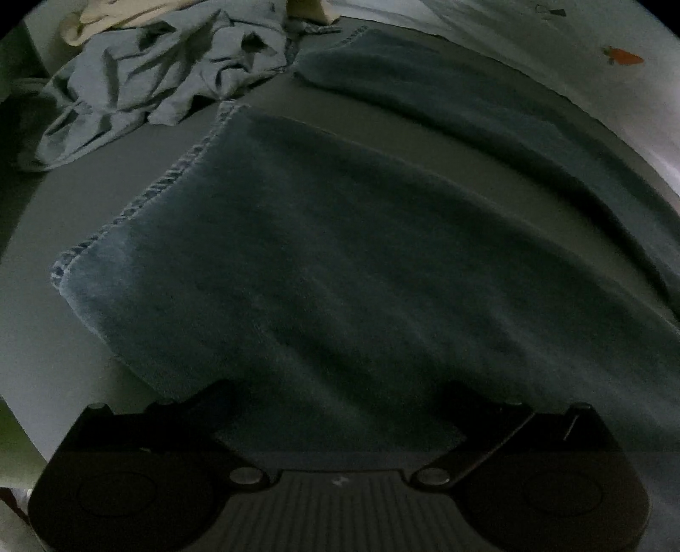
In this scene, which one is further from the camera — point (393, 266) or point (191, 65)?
point (191, 65)

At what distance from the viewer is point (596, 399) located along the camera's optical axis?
155 millimetres

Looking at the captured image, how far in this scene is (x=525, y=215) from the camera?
0.209 metres

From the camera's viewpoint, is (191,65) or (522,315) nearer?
(522,315)

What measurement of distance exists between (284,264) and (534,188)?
218 mm

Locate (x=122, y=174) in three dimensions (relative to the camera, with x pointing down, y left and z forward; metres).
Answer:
(-0.113, 0.180, 0.208)

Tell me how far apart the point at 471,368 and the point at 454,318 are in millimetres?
30

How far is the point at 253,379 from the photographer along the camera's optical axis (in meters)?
0.148

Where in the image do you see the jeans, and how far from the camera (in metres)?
(340, 263), 0.180 metres

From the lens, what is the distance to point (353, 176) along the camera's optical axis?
20.0 centimetres

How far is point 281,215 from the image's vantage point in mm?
188

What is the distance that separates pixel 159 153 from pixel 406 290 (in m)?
0.225

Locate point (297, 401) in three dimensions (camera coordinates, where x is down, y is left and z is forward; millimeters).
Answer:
(43, 18, 146)

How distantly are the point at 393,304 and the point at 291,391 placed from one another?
71 millimetres

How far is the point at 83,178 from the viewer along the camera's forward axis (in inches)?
8.17

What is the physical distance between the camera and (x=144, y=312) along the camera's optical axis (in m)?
0.154

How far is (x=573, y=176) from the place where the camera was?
204 mm

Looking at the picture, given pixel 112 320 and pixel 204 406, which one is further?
pixel 112 320
